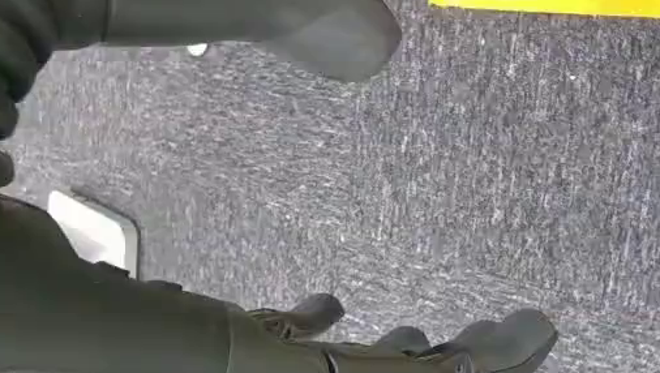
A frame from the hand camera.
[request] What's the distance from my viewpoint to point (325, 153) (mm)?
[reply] 786 millimeters
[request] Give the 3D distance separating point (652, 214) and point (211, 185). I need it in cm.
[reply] 65.7 centimeters
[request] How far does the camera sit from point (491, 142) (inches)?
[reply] 24.8 inches
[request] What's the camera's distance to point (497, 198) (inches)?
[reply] 25.0 inches
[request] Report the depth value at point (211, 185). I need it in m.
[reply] 0.942 meters
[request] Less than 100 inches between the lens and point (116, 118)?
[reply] yes
